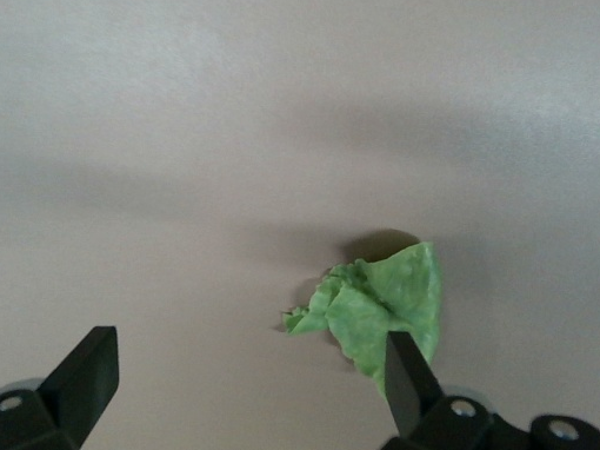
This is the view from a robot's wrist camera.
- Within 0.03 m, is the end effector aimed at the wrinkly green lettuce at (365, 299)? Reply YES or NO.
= NO.
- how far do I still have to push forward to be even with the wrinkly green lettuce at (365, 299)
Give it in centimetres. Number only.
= 14.5
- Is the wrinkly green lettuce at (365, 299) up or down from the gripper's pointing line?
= down
